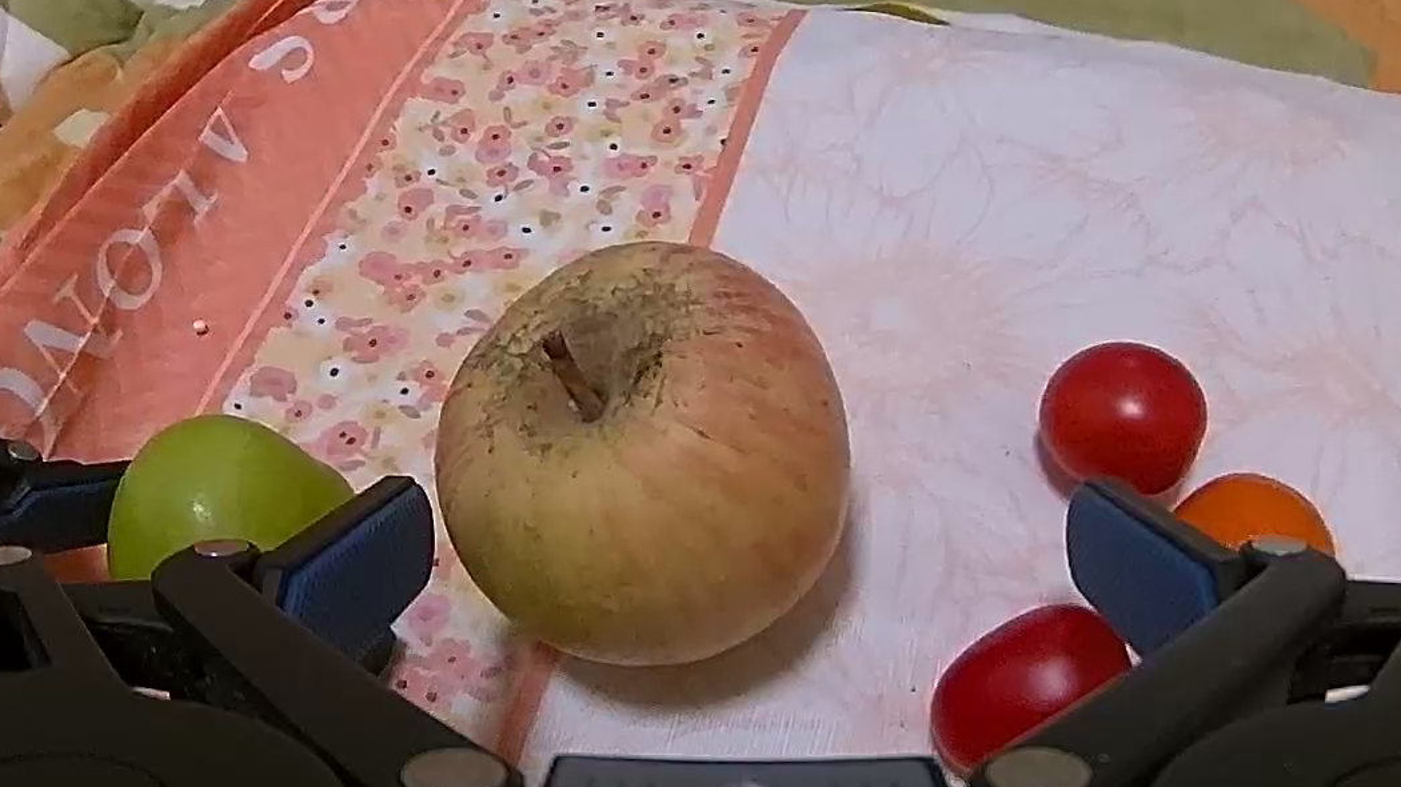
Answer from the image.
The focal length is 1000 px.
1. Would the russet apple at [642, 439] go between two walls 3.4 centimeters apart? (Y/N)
N
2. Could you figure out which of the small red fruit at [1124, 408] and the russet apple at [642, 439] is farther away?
small red fruit
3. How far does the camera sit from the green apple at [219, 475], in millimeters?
160
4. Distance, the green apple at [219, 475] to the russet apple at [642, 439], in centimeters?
8.3
